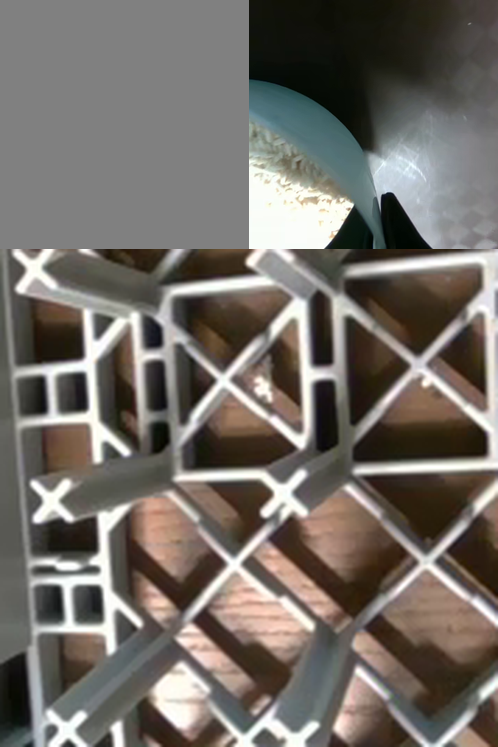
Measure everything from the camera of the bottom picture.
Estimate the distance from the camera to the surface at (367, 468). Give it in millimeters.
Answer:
264 millimeters.
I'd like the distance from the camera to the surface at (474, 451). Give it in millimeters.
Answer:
262 millimeters.
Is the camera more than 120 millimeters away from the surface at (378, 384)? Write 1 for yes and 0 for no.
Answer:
1
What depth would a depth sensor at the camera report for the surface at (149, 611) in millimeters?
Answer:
295 millimeters.
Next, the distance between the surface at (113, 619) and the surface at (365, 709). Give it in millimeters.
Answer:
82 millimeters.
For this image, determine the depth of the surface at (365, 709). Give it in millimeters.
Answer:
286 millimeters.
